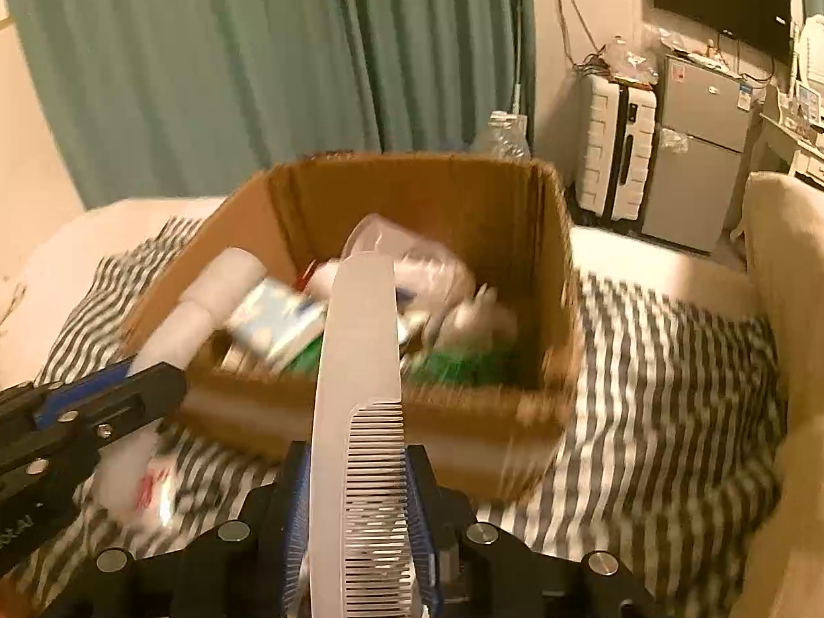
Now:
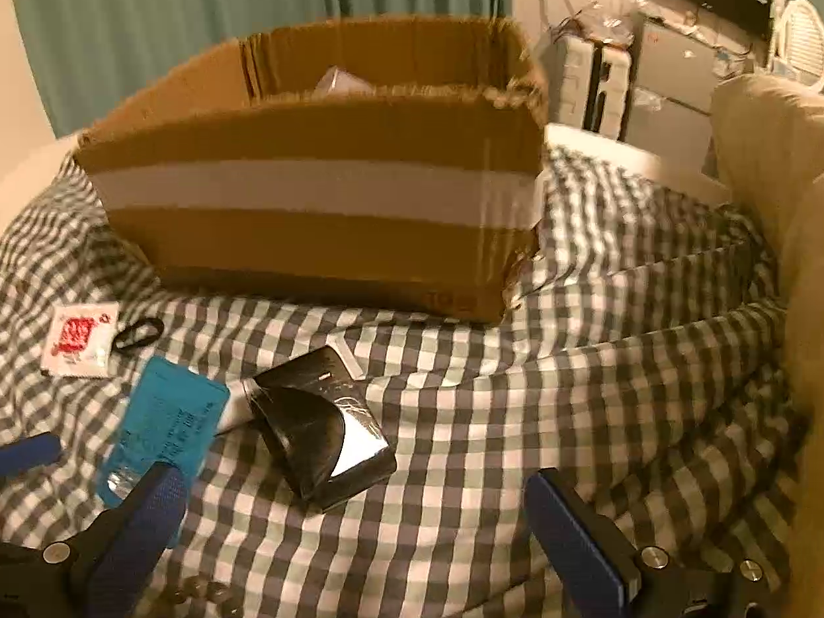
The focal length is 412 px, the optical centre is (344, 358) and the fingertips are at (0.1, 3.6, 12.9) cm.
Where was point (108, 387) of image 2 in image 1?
[174, 541]
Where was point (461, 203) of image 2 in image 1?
[487, 459]
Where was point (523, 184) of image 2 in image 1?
[542, 453]
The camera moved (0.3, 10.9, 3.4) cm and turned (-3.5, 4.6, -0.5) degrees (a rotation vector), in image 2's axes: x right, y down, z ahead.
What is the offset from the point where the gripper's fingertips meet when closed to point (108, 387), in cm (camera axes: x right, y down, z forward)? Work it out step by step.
In image 1: (174, 541)
Lens distortion: too large to triangulate
Estimated depth: about 25.1 cm
Right of the camera: about -16.3 cm
Down from the camera: about 2.0 cm
Offset = (right, down, depth) - fingertips = (-16.3, 2.0, 25.1) - (0.1, 3.6, 12.9) = (-16.4, -1.6, 12.2) cm
Between the fingers? no
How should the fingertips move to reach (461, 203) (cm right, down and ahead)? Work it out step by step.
In image 1: (487, 459)
Lens distortion: too large to triangulate
Estimated depth: about 17.0 cm
Right of the camera: about 5.3 cm
Down from the camera: about -6.9 cm
Offset = (right, down, depth) - fingertips = (5.3, -6.9, 17.0) - (0.1, 3.6, 12.9) = (5.2, -10.5, 4.1) cm
Between the fingers? no
